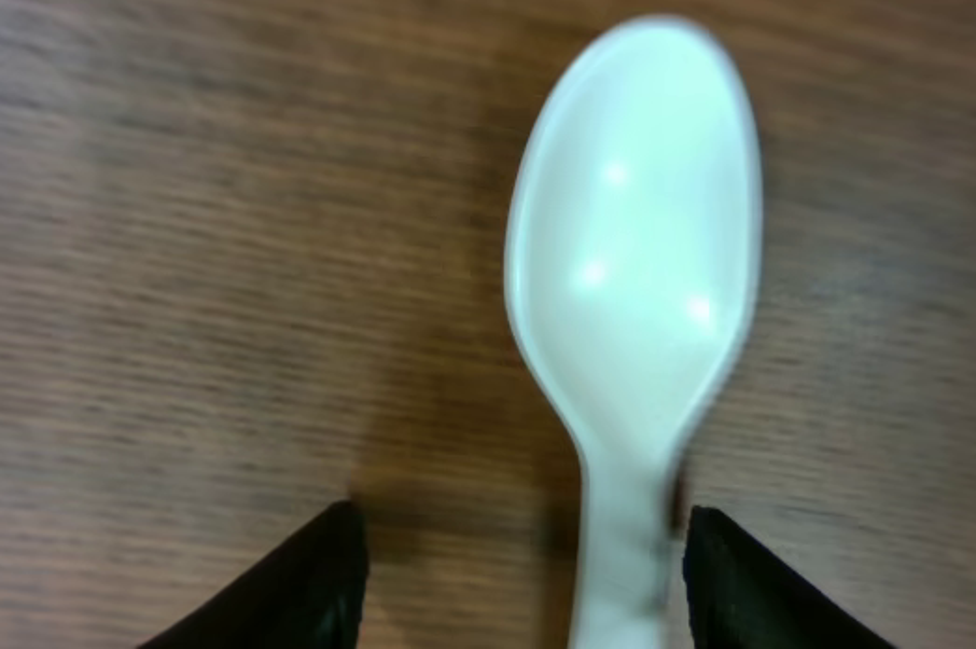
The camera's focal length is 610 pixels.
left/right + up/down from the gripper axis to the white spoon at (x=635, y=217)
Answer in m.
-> right 0.016 m and up 0.047 m
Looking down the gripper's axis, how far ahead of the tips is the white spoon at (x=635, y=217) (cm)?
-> 1.3 cm
